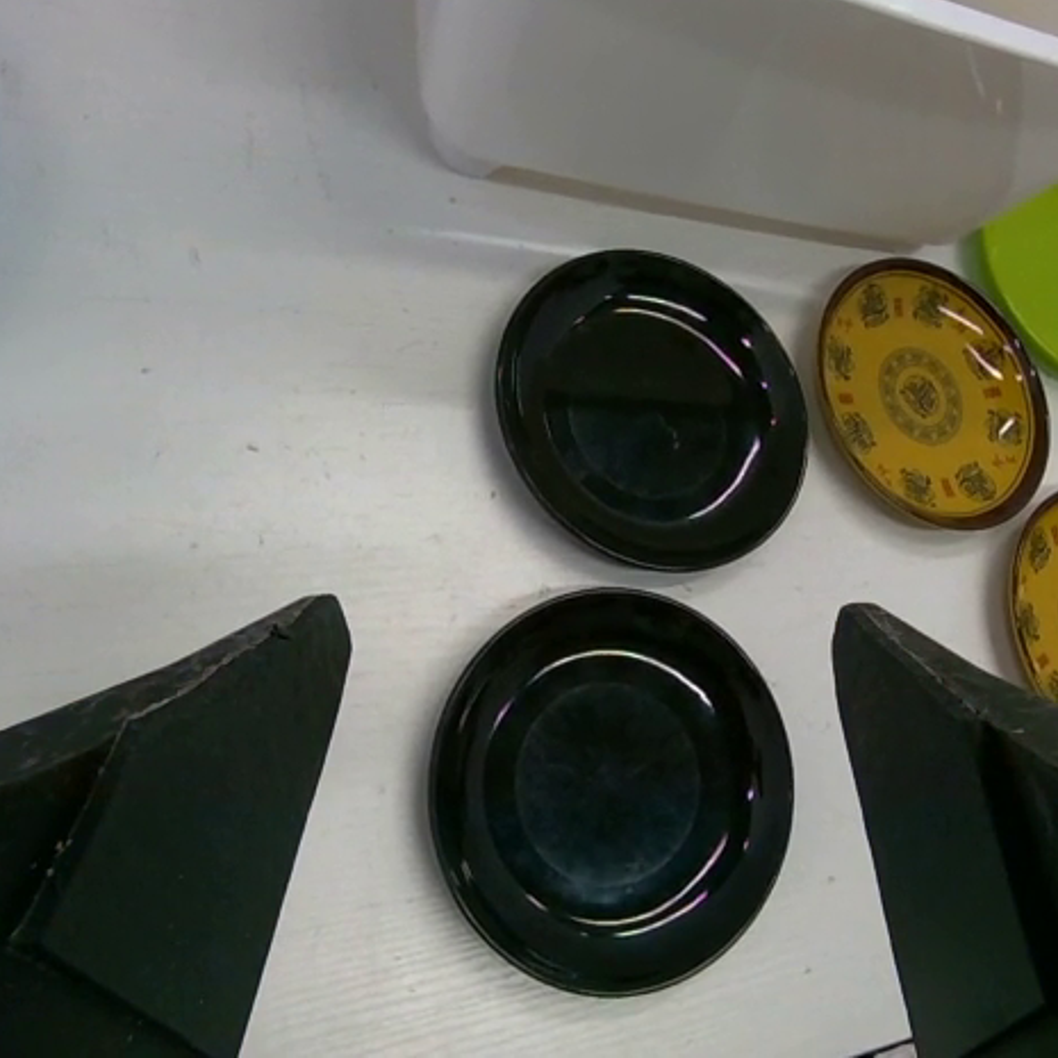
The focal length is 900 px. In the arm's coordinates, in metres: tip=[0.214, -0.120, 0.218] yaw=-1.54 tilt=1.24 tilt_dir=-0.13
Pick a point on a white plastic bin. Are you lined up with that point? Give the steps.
White plastic bin: pixel (808, 96)
Spot straight below the gripper: (377, 726)
Gap right in the image: about 0.123 m
Gap up in the image: about 0.233 m
Image right, in the arm's axes = (cos(yaw), sin(yaw)) = (cos(-1.54), sin(-1.54)) = (0.031, -1.000)
Image up, in the arm's axes = (-sin(yaw), cos(yaw)) = (1.000, 0.031)
Move = gap right * image right + gap up * image up = 0.123 * (0.031, -1.000) + 0.233 * (1.000, 0.031) = (0.237, -0.116) m
Goal = tip + move = (0.214, -0.120) + (0.237, -0.116) = (0.451, -0.236) m
Distance to move = sqrt(0.237^2 + (-0.116)^2) = 0.264 m
Lined up (within 0.02 m)? 0.264 >= 0.02, so no
